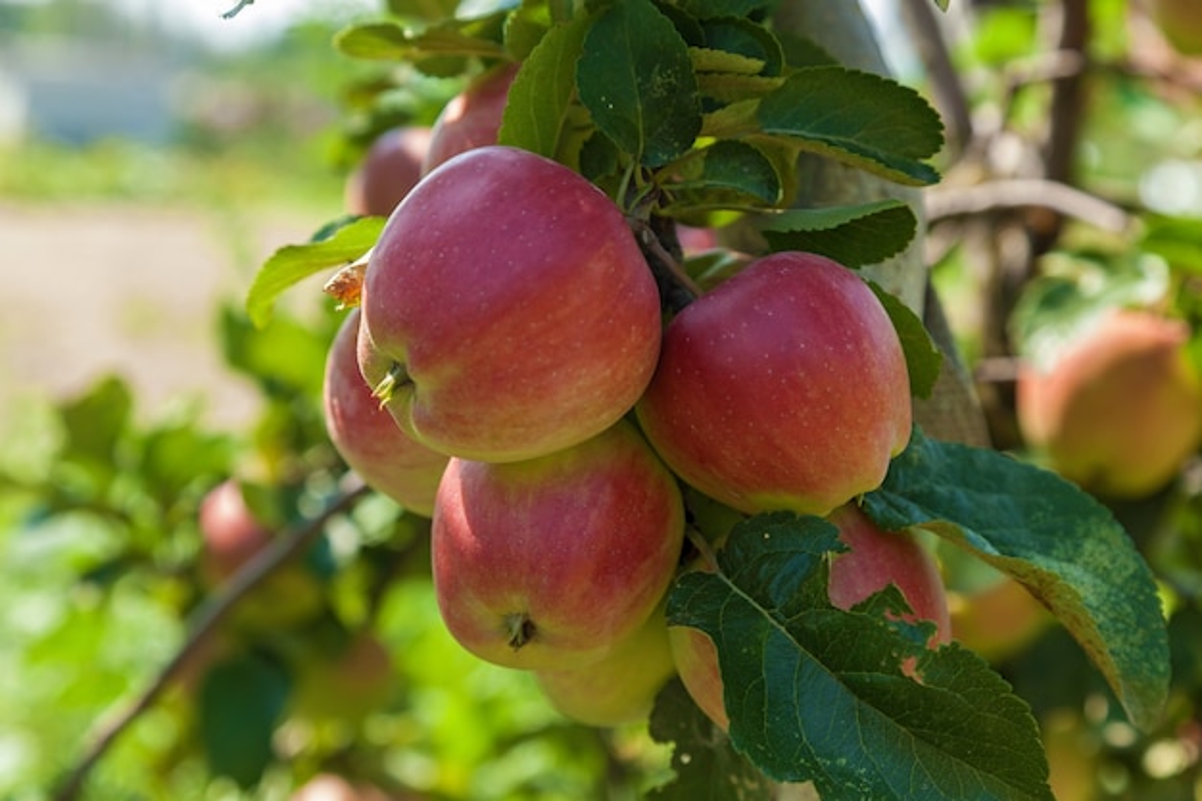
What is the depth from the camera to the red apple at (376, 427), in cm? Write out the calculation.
Edges: (330, 349), (432, 516)
True span parallel to the image plane: about 7.4 cm
Span in the image = sqrt((432 - 330)^2 + (516 - 349)^2) = 196 px
Focal length: about 1290 px
Depth = focal length * true span / span in the image = 1290 * 7.4 / 196 = 48.7 cm
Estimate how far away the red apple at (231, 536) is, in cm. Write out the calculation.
Edges: (205, 496), (249, 559)
True span parallel to the image plane: about 5.7 cm
Span in the image = sqrt((249 - 205)^2 + (559 - 496)^2) = 77 px
Depth = focal length * true span / span in the image = 1290 * 5.7 / 77 = 95.5 cm
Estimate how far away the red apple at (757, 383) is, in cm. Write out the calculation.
Edges: (635, 412), (913, 412)
True span parallel to the image plane: about 9.0 cm
Span in the image = 913 - 635 = 278 px
Depth = focal length * true span / span in the image = 1290 * 9.0 / 278 = 41.8 cm
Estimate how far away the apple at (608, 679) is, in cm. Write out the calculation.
Edges: (547, 696), (668, 632)
True span parallel to the image plane: about 5.4 cm
Span in the image = sqrt((668 - 547)^2 + (696 - 632)^2) = 137 px
Depth = focal length * true span / span in the image = 1290 * 5.4 / 137 = 50.8 cm
